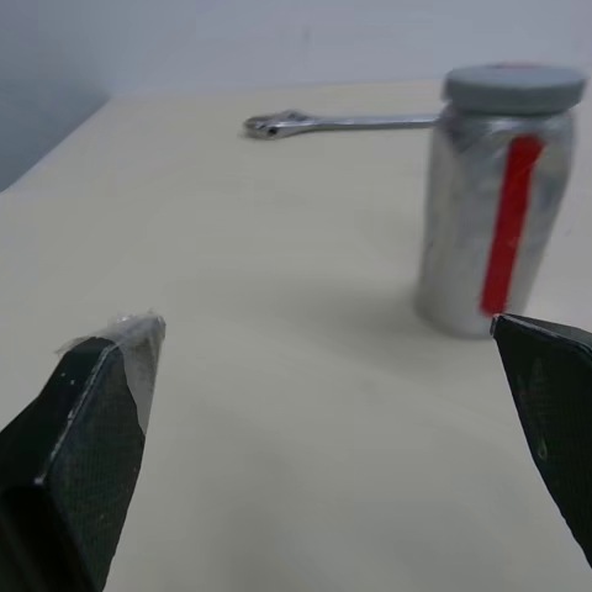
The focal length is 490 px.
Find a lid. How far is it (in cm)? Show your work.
Position in the image: (506, 89)
Opposite edges: (444, 89), (582, 89)
Span in pixels = 582 − 444 = 138 px
Actual span ≈ 4.5 cm
Distance from the camera = focal length × actual span / span in pixels = 490 × 4.5 / 138 = 16.0 cm
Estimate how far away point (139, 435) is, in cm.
8.4
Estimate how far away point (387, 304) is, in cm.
22.7
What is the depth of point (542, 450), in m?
0.082
